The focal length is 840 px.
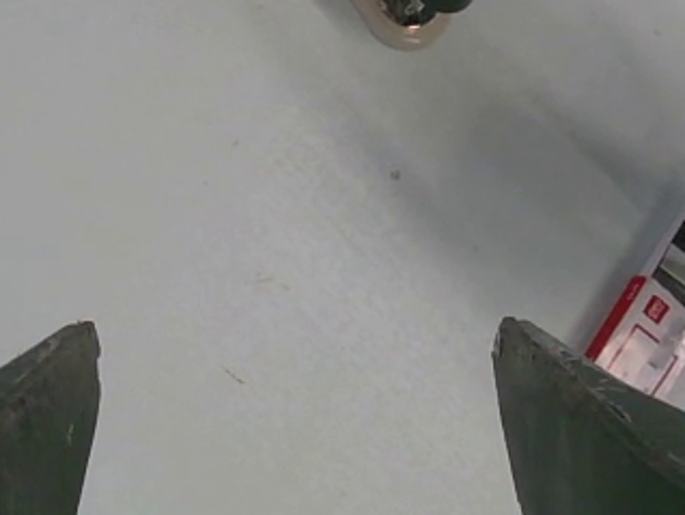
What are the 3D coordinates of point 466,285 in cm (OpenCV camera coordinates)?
(5.2, 1.2, 35.5)

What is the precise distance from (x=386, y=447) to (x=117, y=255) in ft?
0.432

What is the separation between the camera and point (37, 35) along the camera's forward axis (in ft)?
1.004

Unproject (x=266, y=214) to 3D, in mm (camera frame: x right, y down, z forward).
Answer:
(-30, -17, 330)

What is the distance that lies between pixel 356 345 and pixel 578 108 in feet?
0.475

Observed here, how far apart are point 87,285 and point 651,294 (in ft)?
0.777

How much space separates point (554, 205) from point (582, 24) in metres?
0.082

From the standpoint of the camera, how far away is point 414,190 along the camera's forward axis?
34.9 centimetres

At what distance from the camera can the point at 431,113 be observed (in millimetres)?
352

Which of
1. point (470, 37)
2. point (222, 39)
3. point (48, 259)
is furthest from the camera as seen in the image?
point (470, 37)

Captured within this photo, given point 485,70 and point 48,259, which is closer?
point 48,259

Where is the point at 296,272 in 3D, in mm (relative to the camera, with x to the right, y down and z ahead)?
(-19, 6, 333)

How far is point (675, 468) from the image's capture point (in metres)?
0.091

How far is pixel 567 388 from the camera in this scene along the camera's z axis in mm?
120

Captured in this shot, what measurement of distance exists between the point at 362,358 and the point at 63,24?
173 mm

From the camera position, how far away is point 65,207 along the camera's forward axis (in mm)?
308

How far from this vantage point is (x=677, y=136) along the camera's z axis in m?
0.389

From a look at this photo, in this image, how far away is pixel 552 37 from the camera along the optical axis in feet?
1.215

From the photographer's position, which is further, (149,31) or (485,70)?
(485,70)

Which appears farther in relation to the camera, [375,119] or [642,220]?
[642,220]

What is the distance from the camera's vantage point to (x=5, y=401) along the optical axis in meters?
0.116

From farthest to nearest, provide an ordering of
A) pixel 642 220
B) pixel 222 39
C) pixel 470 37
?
pixel 642 220 > pixel 470 37 > pixel 222 39

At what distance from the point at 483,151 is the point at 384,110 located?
1.85 inches
